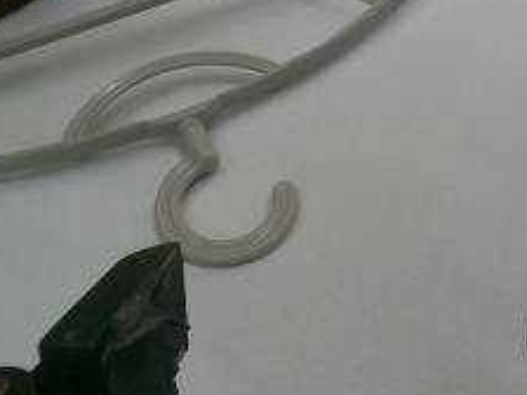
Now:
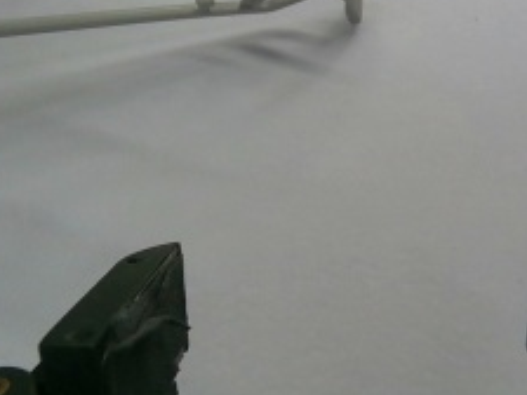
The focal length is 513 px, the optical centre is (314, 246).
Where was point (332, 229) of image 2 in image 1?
[473, 259]
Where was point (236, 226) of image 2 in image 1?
[373, 244]
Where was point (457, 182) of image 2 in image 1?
out of view
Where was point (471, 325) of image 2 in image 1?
out of view
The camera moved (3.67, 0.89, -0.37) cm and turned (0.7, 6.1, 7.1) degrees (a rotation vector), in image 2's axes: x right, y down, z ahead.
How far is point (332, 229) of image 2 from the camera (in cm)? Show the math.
Same point in image 1: (473, 259)
Lens distortion: small
Without the rotation = (473, 259) rotated by (-0.7, -6.1, -7.1) degrees = (416, 249)
Parallax in x = 416 - 332 = 84 px
Pixels from centre = 416 - 314 = 102 px
Depth = (focal length * move right - pixels from centre * move ahead) / parallax = (513 * 3.67 - 102 * (-0.37)) / 84 = (1882.71 - (-37.74)) / 84 = 1920.45 / 84 = 22.9 cm
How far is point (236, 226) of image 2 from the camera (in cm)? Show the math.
Same point in image 1: (373, 244)
Lens distortion: small
Without the rotation = (373, 244) rotated by (-0.7, -6.1, -7.1) degrees = (318, 246)
Parallax in x = 318 - 236 = 82 px
Pixels from centre = 318 - 314 = 4 px
Depth = (focal length * move right - pixels from centre * move ahead) / parallax = (513 * 3.67 - 4 * (-0.37)) / 82 = (1882.71 - (-1.48)) / 82 = 1884.19 / 82 = 23.0 cm
